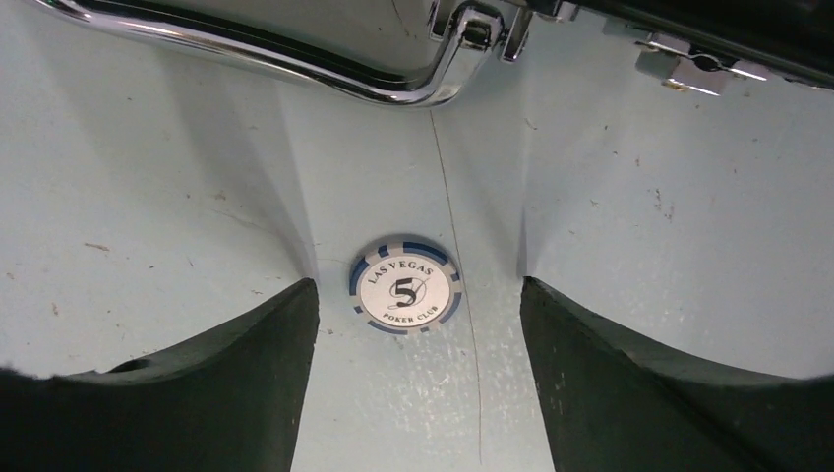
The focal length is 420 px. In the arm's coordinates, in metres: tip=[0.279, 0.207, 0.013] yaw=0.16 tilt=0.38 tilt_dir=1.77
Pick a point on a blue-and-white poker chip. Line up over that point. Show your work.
Blue-and-white poker chip: pixel (406, 290)
Where the gripper would land: (419, 283)
Offset right in the image ~ -0.005 m
Offset up in the image ~ -0.003 m
Image right, in the arm's axes = (cos(yaw), sin(yaw)) = (cos(0.16), sin(0.16)) = (0.987, 0.159)
Image up, in the arm's axes = (-sin(yaw), cos(yaw)) = (-0.159, 0.987)
Move = offset right * image right + offset up * image up = -0.005 * (0.987, 0.159) + (-0.003) * (-0.159, 0.987) = (-0.004, -0.004) m
Goal = tip + move = (0.279, 0.207) + (-0.004, -0.004) = (0.275, 0.203) m
Length of the move = sqrt((-0.004)**2 + (-0.004)**2) = 0.006 m
Lined up already (within 0.02 m)? 0.006 < 0.02, so yes
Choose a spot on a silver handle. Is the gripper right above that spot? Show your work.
Silver handle: pixel (221, 39)
Where the gripper would land: (419, 283)
Offset right in the image ~ -0.049 m
Offset up in the image ~ 0.080 m
Image right, in the arm's axes = (cos(yaw), sin(yaw)) = (cos(0.16), sin(0.16)) = (0.987, 0.159)
Image up, in the arm's axes = (-sin(yaw), cos(yaw)) = (-0.159, 0.987)
Move = offset right * image right + offset up * image up = -0.049 * (0.987, 0.159) + 0.080 * (-0.159, 0.987) = (-0.061, 0.071) m
Goal = tip + move = (0.279, 0.207) + (-0.061, 0.071) = (0.218, 0.278) m
Length of the move = sqrt((-0.061)**2 + 0.071**2) = 0.094 m
Lined up (within 0.02 m)? 0.094 >= 0.02, so no
